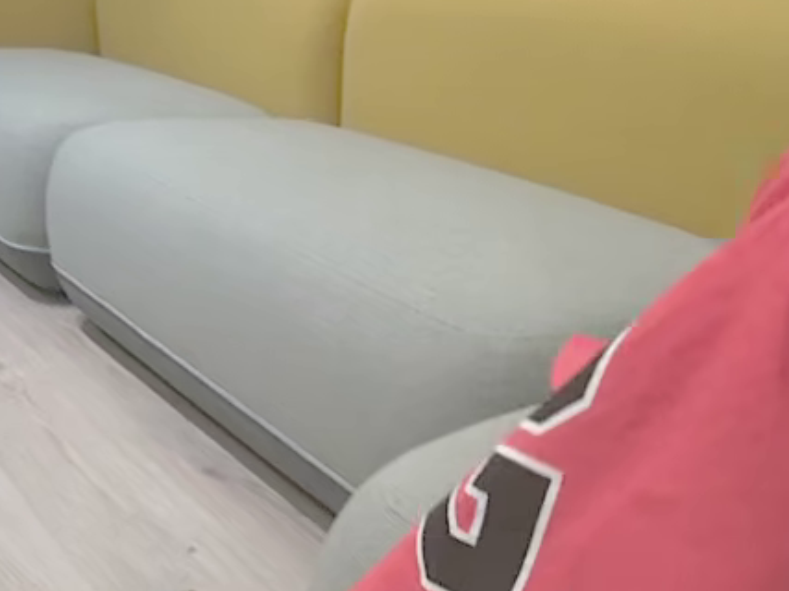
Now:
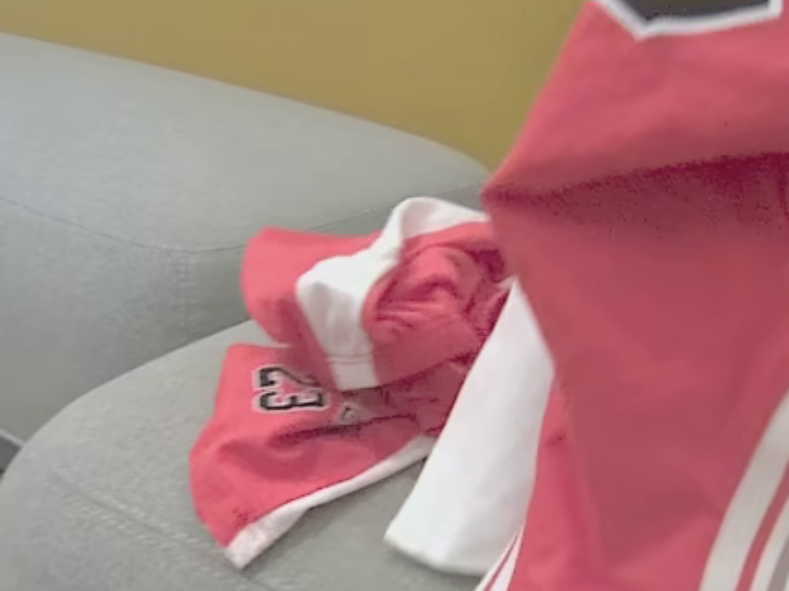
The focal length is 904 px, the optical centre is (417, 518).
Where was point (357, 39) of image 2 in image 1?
[662, 153]
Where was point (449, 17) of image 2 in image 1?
[751, 138]
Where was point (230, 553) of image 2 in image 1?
hidden
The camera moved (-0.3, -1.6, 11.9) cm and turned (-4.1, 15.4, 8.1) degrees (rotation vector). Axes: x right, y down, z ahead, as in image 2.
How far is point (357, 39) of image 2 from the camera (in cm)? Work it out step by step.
Match in image 1: (662, 153)
Lens distortion: small
Corrected for the turn = (662, 153) rotated by (4.1, -15.4, -8.1) degrees = (360, 73)
Disparity in y = 73 - 39 = 34 px
Pixels from centre = 73 - 518 = -445 px
Depth = (focal length * move down - pixels from centre * move ahead) / disparity = (904 * (-1.6) - (-445) * 11.9) / 34 = (-1446.4 - (-5295.5)) / 34 = 3849.1 / 34 = 113.2 cm
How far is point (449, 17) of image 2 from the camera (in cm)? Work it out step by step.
Match in image 1: (751, 138)
Lens distortion: small
Corrected for the turn = (751, 138) rotated by (4.1, -15.4, -8.1) degrees = (442, 56)
Disparity in y = 56 - 17 = 39 px
Pixels from centre = 56 - 518 = -462 px
Depth = (focal length * move down - pixels from centre * move ahead) / disparity = (904 * (-1.6) - (-462) * 11.9) / 39 = (-1446.4 - (-5497.8)) / 39 = 4051.4 / 39 = 103.9 cm
